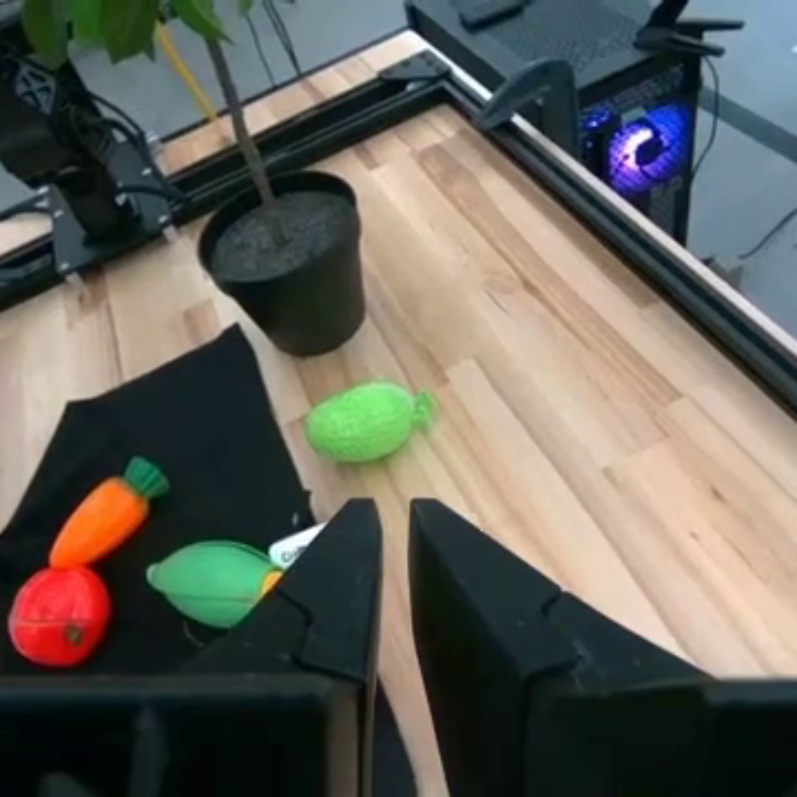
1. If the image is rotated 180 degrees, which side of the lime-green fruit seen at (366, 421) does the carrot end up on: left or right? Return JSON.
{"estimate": "right"}
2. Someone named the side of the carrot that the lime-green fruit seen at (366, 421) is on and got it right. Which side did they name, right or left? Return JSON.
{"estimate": "right"}
